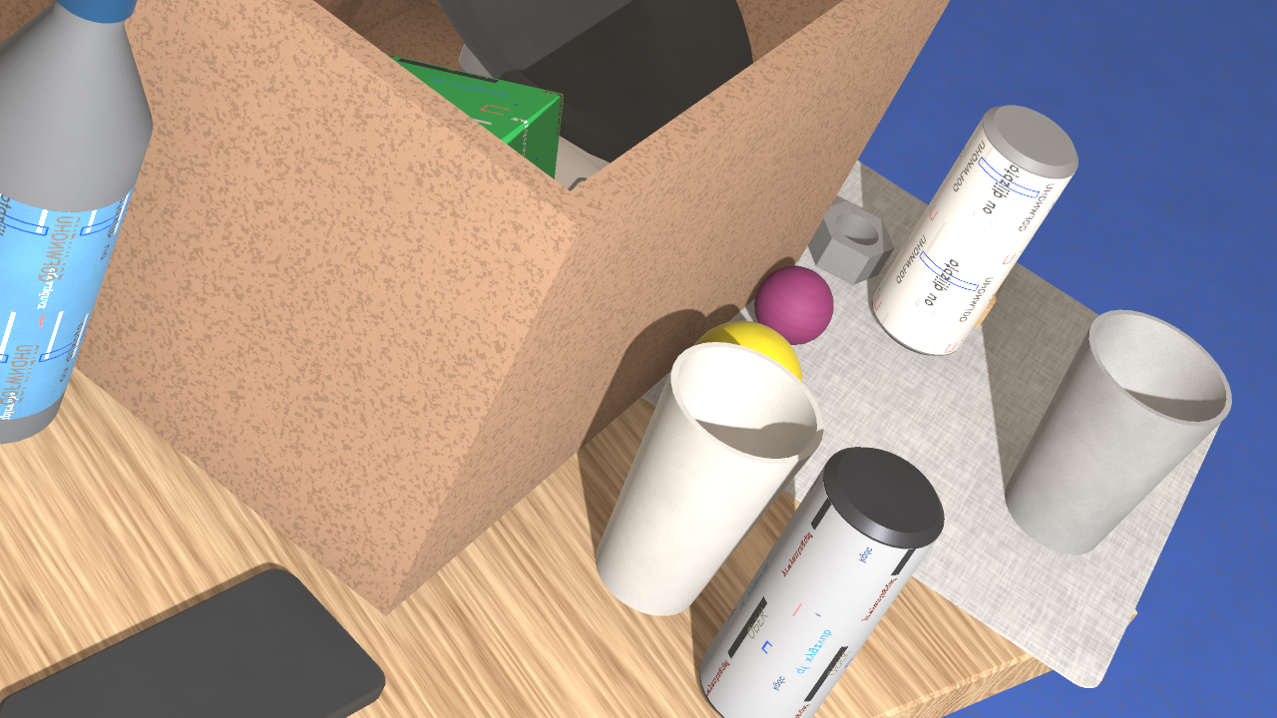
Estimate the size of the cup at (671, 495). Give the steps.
Real size ≈ 12.4 cm
Endpoints: (603, 581), (779, 363)
Size in the image = √((779 - 603)² + (581 - 363)²) = 280 px
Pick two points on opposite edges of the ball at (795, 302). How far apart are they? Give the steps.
Real size ≈ 3.8 cm
Endpoints: (764, 281), (827, 325)
Size in the image = √((827 - 764)² + (325 - 281)²) = 77 px
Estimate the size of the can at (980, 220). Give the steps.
Real size ≈ 13.9 cm
Endpoints: (903, 345), (1046, 117)
Size in the image = √((1046 - 903)² + (345 - 117)²) = 269 px
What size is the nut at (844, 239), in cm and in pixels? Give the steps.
Real size ≈ 4.0 cm
Endpoints: (818, 226), (885, 261)
Size in the image = √((885 - 818)² + (261 - 226)²) = 76 px
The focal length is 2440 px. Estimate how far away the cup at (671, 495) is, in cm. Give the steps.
Depth = focal length · real size / size in the image = 2440 · 12.4 / 280 = 108.1 cm
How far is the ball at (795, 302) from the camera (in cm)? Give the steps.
Depth = focal length · real size / size in the image = 2440 · 3.8 / 77 = 120.4 cm
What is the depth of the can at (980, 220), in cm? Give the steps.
Depth = focal length · real size / size in the image = 2440 · 13.9 / 269 = 126.1 cm
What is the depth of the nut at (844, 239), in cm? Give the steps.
Depth = focal length · real size / size in the image = 2440 · 4.0 / 76 = 128.4 cm
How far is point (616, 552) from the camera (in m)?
1.049
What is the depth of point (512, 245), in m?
0.881
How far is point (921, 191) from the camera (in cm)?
262.1
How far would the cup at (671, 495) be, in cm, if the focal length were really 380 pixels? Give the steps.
Depth = focal length · real size / size in the image = 380 · 12.4 / 280 = 16.8 cm
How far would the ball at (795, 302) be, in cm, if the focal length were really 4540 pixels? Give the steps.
Depth = focal length · real size / size in the image = 4540 · 3.8 / 77 = 224.1 cm
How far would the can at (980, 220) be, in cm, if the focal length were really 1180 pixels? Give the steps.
Depth = focal length · real size / size in the image = 1180 · 13.9 / 269 = 61.0 cm
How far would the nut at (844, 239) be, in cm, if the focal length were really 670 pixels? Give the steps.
Depth = focal length · real size / size in the image = 670 · 4.0 / 76 = 35.3 cm
